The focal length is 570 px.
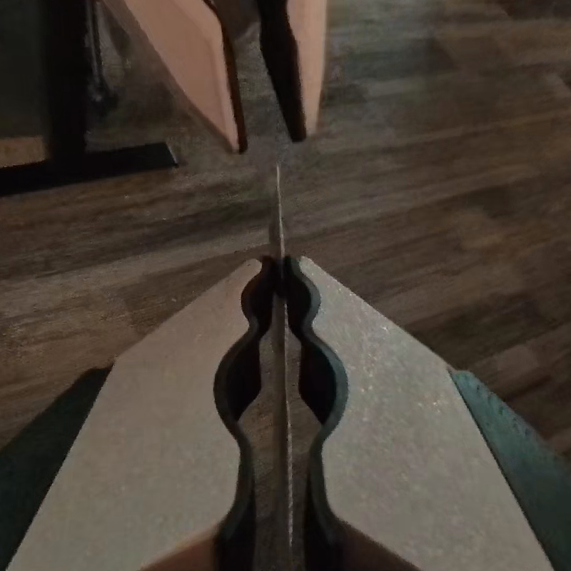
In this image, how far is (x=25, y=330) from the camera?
121.0 centimetres

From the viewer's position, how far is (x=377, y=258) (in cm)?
162.5

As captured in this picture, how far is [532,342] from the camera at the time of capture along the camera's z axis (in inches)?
64.47

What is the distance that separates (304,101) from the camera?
0.482ft

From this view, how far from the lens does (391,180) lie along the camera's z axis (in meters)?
1.802
